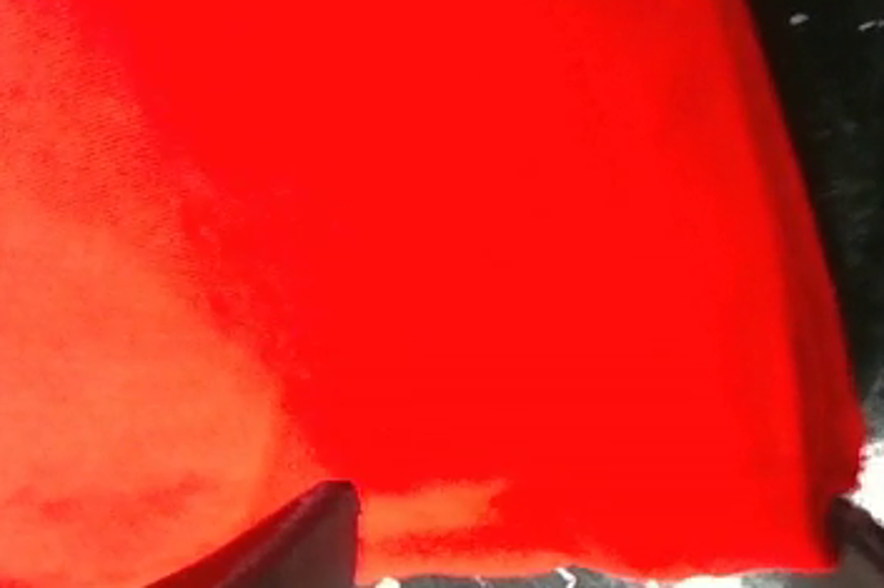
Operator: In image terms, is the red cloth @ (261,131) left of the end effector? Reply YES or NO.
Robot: YES
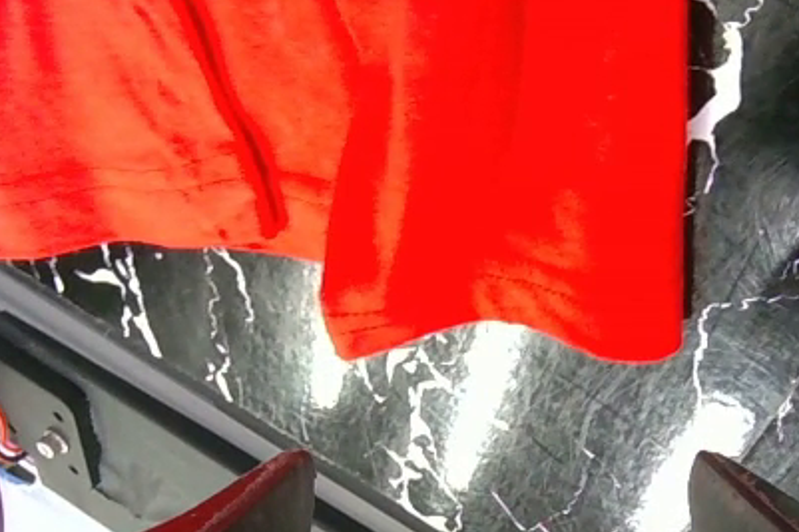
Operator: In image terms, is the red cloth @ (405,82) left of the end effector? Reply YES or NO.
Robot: YES
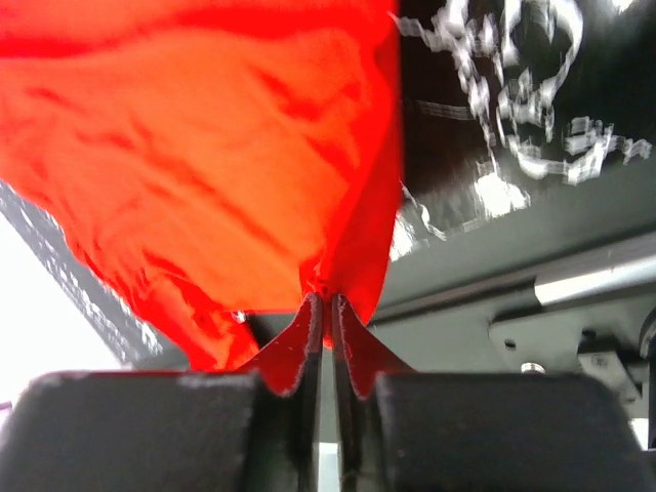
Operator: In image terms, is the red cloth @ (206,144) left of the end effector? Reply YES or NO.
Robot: YES
